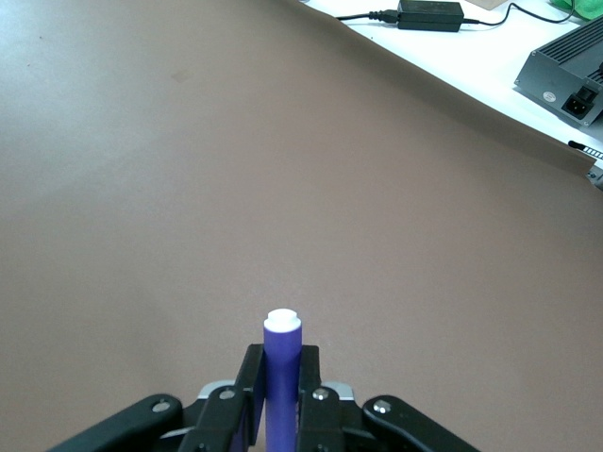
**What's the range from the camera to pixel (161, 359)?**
approx. 30.4 cm

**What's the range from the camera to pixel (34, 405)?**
approx. 28.3 cm

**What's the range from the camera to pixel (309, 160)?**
approx. 43.3 cm

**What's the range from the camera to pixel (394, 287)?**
approx. 34.2 cm

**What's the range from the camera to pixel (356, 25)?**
approx. 62.5 cm

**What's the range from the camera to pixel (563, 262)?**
approx. 35.8 cm

